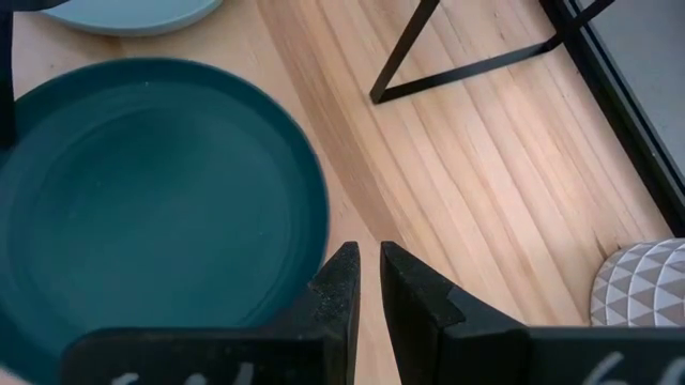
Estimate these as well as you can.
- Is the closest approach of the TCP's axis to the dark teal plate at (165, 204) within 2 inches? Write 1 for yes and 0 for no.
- 0
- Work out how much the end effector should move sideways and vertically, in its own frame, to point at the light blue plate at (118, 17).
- To line the gripper up with the light blue plate at (118, 17) in its own frame, it should move 17.0 centimetres left and 8.8 centimetres up.
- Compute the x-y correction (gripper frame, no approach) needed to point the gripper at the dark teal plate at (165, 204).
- In the gripper frame, pointing the fingers straight at the dark teal plate at (165, 204) calls for a shift of 12.5 centimetres left and 3.0 centimetres down.
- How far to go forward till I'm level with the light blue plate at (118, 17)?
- The light blue plate at (118, 17) is 18.0 centimetres ahead.
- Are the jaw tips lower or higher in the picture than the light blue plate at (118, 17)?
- The jaw tips are lower in the picture.
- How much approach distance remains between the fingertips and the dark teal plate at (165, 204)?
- I'd say 11.3 centimetres.
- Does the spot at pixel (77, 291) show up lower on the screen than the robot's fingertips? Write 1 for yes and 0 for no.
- 1.
